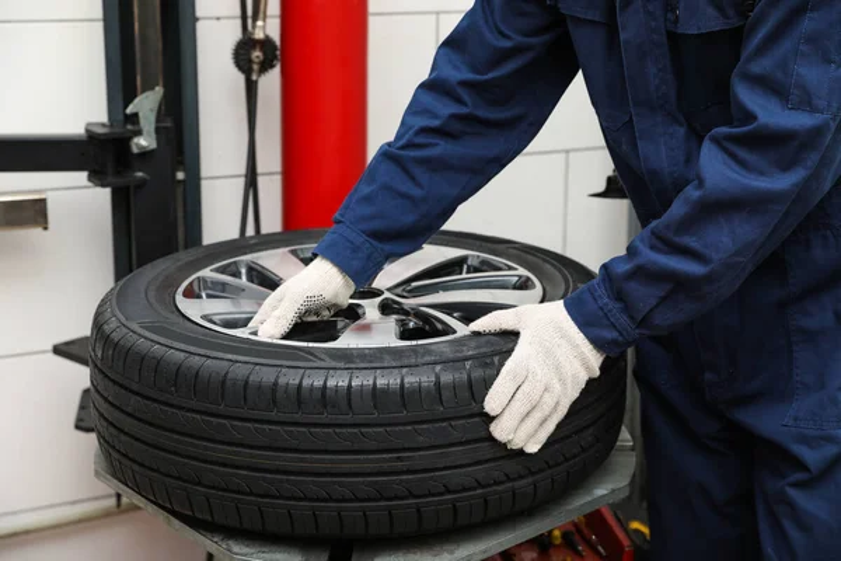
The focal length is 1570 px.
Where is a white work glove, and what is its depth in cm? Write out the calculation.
Location: (537, 373)
Edges: (520, 448), (554, 302)
Size in pixels = √((554 - 520)² + (448 - 302)²) = 150 px
Real size ≈ 18.0 cm
Distance from the camera = focal length · real size / size in pixels = 1570 · 18.0 / 150 = 188.4 cm
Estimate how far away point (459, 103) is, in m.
2.161
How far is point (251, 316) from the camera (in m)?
2.163
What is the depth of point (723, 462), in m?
2.184
